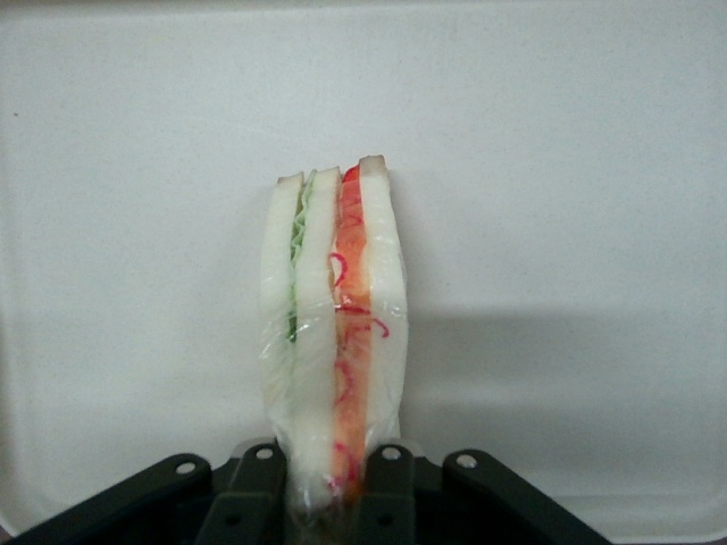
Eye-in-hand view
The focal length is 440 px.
[request] How far into the scene is the point at (3, 173), counting from the camera? I need it in cm.
[reply] 21cm.
[request] How far off is the point at (98, 393) from the point at (73, 520)? I need it in cm.
[reply] 15cm.
[request] Now determine: the point at (182, 470) or the point at (138, 48), which is farther from the camera?
[reply] The point at (138, 48).
[request] Work out which of the point at (358, 23) and the point at (73, 520) is closer to the camera.
[reply] The point at (73, 520).
[request] Report the depth value at the point at (529, 397). I need it in cm.
[reply] 21cm.
[request] What's the z-distance of the point at (98, 393) from the camera? I need it in cm.
[reply] 22cm.
